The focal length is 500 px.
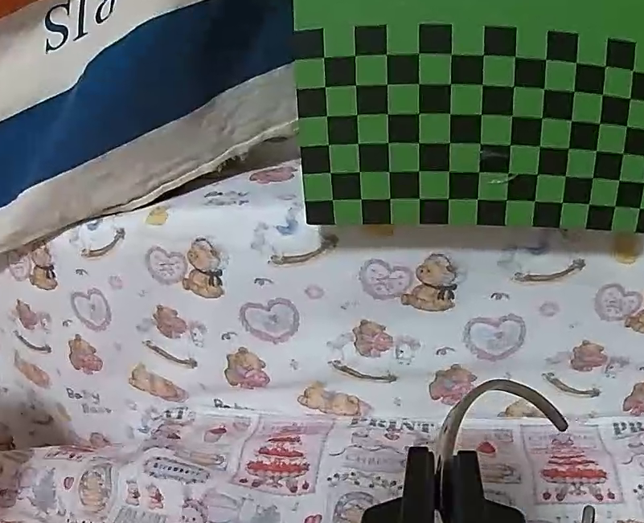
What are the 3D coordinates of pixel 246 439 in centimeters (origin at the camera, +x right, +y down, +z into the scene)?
(-5.2, 11.2, 30.3)

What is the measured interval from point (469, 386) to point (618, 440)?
0.344 feet

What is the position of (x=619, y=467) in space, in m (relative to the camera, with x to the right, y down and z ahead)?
(0.171, 0.119, 0.232)

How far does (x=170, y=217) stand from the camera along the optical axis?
0.28m

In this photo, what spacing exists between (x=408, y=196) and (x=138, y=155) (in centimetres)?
16.7

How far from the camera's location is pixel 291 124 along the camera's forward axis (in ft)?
1.08

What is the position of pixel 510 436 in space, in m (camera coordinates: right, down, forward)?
(0.117, 0.110, 0.280)

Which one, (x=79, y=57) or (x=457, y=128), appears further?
(x=79, y=57)

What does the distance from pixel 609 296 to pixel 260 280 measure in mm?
199

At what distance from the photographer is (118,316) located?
0.32 m

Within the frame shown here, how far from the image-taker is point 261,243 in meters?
0.27

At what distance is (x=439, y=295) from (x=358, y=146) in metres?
0.10

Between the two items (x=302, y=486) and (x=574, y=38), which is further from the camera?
(x=302, y=486)

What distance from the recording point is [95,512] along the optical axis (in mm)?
257

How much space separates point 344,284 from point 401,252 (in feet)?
0.12

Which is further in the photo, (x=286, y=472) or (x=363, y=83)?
(x=286, y=472)

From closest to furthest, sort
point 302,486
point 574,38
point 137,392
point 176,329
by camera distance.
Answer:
point 574,38 < point 302,486 < point 176,329 < point 137,392

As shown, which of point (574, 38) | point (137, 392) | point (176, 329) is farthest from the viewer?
point (137, 392)

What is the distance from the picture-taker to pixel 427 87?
198 mm

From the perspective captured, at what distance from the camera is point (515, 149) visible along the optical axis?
201mm

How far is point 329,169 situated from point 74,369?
262 mm

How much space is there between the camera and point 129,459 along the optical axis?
28.4 cm

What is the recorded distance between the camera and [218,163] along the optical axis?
0.32 metres
